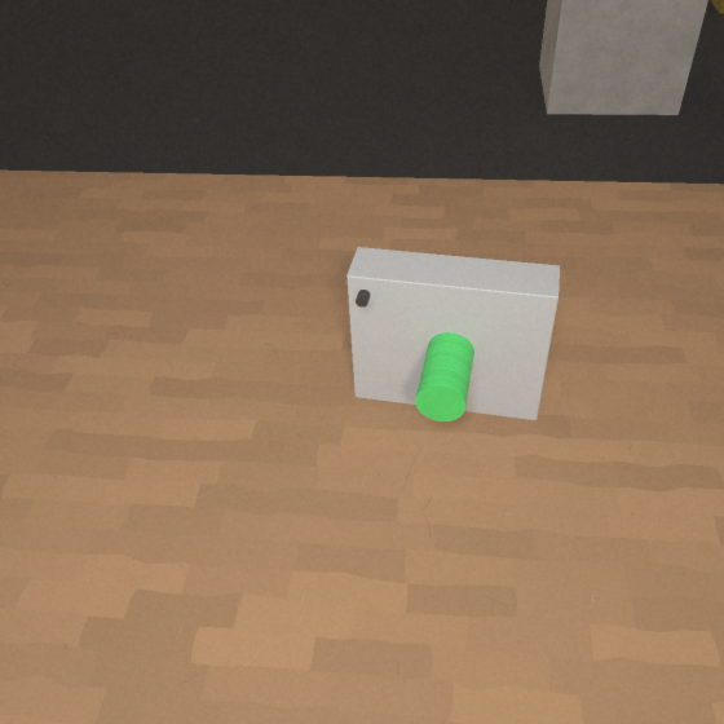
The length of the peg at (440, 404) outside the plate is 0.039 metres.
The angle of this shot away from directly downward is 47 degrees.
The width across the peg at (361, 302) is 0.006 metres.
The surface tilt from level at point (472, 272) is 0 degrees.
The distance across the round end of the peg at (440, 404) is 0.024 metres.
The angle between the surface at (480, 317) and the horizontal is 90 degrees.
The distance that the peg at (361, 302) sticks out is 0.006 metres.
